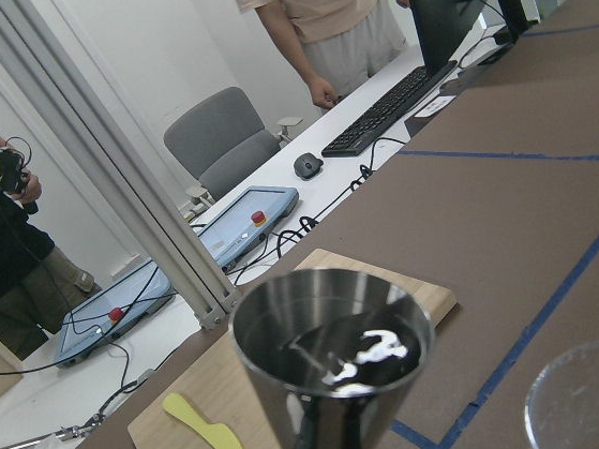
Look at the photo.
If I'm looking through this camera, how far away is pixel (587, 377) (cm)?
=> About 18.4 centimeters
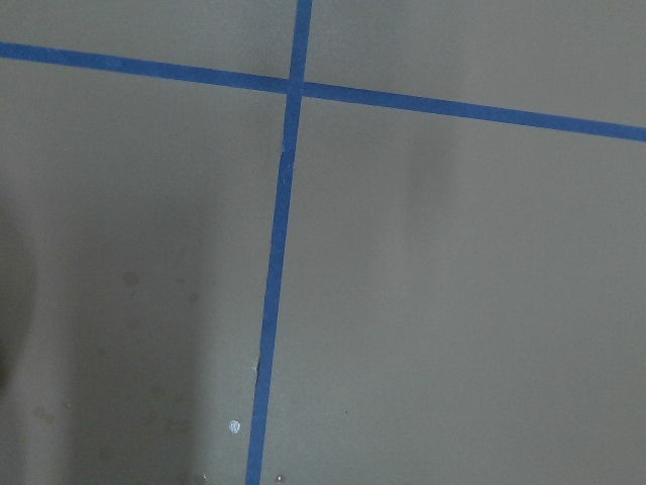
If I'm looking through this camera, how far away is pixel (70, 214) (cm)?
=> About 30.8 centimeters
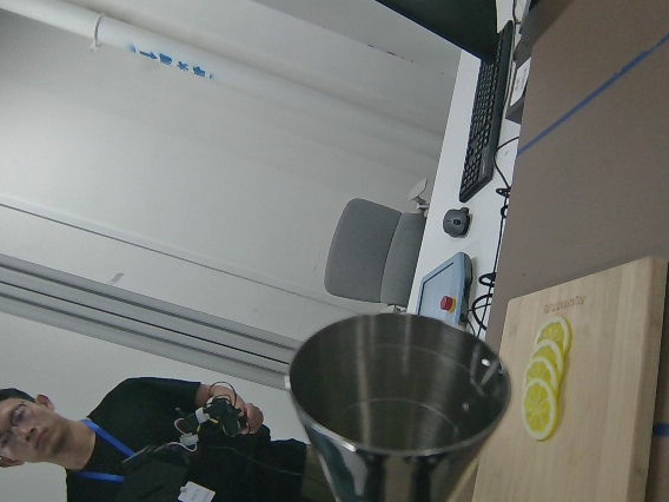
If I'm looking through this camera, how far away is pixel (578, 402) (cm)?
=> About 49.4 centimeters
